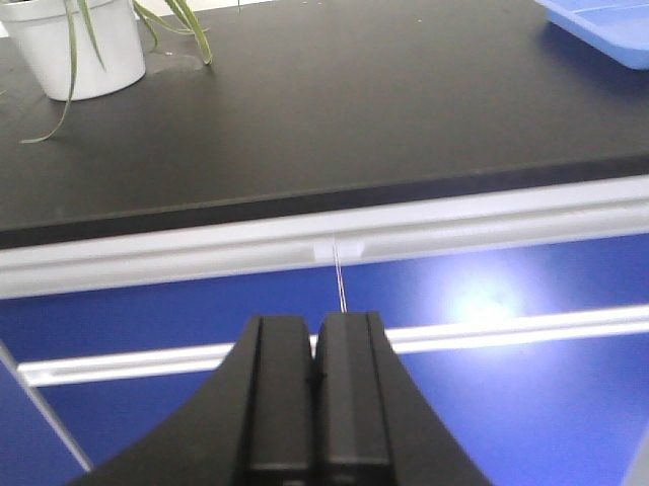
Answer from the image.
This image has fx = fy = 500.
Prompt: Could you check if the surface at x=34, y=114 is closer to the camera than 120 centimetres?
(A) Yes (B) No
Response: A

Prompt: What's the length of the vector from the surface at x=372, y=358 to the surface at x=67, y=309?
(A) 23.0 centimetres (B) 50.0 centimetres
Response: B

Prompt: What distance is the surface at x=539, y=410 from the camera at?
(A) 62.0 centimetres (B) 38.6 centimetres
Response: A

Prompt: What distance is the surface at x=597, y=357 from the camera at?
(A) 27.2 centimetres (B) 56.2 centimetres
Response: B

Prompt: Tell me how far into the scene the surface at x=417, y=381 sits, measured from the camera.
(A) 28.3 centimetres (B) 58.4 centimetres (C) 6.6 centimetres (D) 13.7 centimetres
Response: B

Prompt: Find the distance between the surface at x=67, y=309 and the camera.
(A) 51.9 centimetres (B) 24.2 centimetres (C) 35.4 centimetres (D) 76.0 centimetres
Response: A

